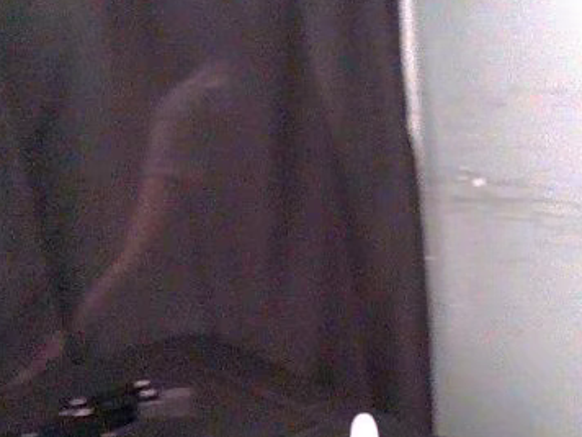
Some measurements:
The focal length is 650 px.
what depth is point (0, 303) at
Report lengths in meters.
That's 0.737 m.
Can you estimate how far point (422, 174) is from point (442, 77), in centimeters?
12.9 cm
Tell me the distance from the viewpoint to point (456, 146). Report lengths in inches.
The camera is 32.9 in from point (456, 146).
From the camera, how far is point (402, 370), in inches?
Estimated at 35.1 in.
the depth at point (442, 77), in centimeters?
I'd say 83.5 cm.
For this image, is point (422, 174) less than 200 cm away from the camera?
Yes.
